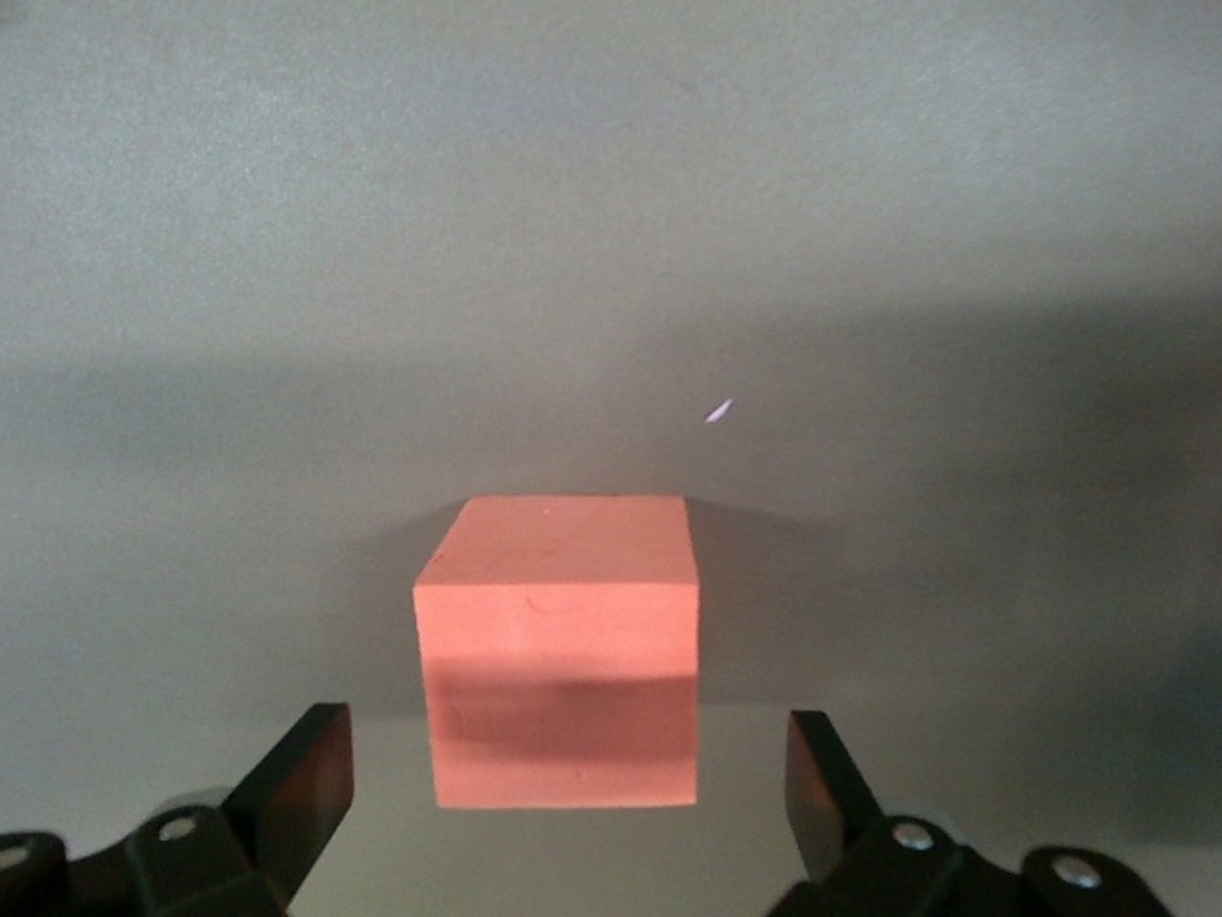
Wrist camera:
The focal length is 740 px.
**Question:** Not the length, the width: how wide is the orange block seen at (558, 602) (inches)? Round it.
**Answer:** 2 in

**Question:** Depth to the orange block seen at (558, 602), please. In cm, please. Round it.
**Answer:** 16 cm

